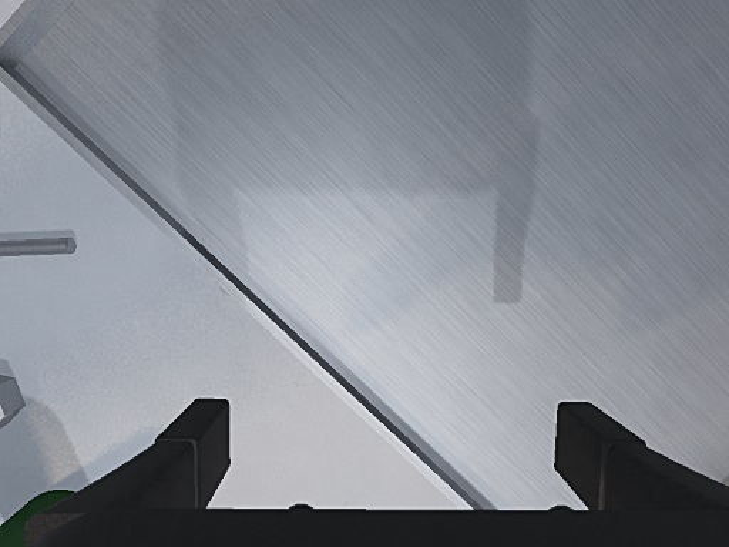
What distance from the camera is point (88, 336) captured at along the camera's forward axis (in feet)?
0.54

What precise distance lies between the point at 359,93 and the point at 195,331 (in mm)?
107

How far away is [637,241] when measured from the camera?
6.30 inches

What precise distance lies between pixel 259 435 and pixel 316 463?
2.5 centimetres

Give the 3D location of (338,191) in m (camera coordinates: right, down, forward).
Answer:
(-0.010, -0.030, 0.156)

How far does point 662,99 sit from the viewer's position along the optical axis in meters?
0.15

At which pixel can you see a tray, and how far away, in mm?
(433,202), 157 mm

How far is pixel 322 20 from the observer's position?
150 millimetres

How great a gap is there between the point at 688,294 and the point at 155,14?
21.9 cm

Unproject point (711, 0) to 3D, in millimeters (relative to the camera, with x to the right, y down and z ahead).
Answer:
(122, -96, 151)

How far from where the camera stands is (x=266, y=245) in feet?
0.52

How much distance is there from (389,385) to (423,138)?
93 millimetres

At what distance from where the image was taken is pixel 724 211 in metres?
0.16

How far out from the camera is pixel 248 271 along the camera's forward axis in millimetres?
159

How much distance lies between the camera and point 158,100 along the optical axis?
0.15 meters
